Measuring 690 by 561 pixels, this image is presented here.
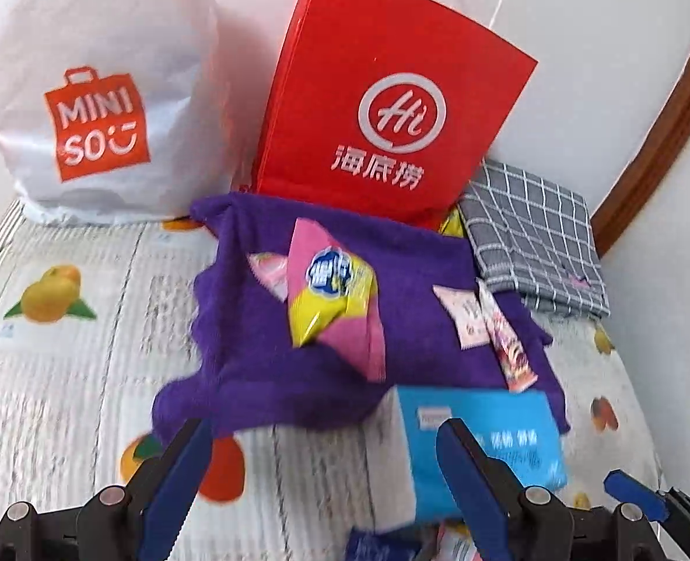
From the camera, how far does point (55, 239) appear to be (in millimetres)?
264

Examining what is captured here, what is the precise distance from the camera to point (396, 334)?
1.065 ft

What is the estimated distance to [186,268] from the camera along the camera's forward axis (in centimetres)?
29.5

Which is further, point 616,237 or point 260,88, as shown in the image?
point 616,237

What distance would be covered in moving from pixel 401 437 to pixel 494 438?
7.2cm

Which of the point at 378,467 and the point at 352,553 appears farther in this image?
the point at 378,467

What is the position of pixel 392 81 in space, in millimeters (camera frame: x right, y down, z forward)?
(44, -179, 283)

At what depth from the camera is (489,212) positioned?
1.450ft

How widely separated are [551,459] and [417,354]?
152mm

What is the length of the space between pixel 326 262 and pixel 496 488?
0.690ft

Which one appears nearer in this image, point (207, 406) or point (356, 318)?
point (207, 406)

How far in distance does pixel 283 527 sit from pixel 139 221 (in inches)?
11.95

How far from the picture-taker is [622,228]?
60.3 cm

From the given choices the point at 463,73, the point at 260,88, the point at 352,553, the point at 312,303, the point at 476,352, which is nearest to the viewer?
the point at 352,553

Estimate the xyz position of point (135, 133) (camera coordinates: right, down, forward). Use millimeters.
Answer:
(-165, -125, 237)

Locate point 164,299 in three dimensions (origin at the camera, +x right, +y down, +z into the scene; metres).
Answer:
(-0.146, 0.013, 0.266)

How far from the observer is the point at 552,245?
50.2 cm

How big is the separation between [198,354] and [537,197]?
545 mm

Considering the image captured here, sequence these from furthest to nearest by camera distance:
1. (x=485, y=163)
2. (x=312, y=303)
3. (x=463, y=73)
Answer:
1. (x=485, y=163)
2. (x=463, y=73)
3. (x=312, y=303)

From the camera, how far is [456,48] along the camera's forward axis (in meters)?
0.26

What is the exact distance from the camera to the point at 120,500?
5.8 centimetres

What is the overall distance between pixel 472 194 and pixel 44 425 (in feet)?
1.67

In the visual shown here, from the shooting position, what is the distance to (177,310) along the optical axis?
26.4cm
